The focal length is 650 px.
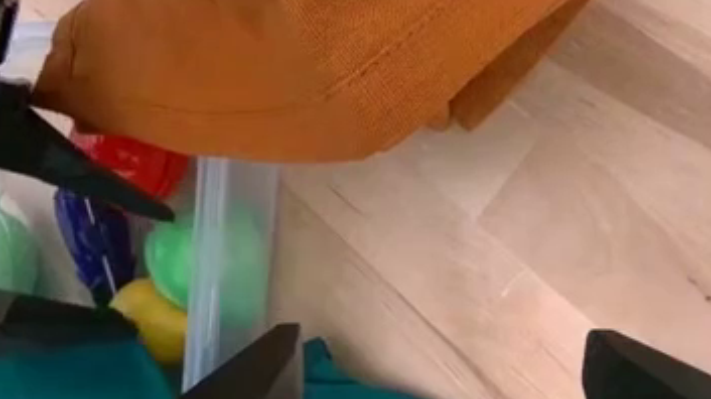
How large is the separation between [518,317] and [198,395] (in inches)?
8.01

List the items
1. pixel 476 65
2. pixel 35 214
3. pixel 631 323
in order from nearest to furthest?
pixel 476 65 → pixel 631 323 → pixel 35 214

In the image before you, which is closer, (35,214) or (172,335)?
(172,335)

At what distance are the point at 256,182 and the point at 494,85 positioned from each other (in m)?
0.112

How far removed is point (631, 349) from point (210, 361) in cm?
19.6

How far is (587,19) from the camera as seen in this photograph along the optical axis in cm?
24.7

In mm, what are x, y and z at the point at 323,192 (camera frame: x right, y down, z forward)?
(-15, -3, 306)

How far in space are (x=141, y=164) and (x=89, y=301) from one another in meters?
0.116

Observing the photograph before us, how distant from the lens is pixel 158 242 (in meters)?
0.292

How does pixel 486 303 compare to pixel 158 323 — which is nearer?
pixel 486 303

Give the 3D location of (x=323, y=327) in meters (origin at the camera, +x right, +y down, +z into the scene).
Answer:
(-0.015, 0.061, 0.307)

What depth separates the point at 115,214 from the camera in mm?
356

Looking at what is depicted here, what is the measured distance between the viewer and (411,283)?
0.284 meters

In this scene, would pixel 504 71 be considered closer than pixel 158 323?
Yes

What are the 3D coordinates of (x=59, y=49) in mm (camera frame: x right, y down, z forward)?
(-123, -62, 279)

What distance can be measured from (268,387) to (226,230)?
0.601 feet

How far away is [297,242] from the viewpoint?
0.314 meters

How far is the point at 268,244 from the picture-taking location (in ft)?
1.035

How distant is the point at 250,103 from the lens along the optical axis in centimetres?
21.1

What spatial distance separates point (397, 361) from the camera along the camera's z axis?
0.287 meters

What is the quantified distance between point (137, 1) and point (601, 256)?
0.203m

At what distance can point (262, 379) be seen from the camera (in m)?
0.081

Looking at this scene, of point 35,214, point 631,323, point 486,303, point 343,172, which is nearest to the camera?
point 631,323
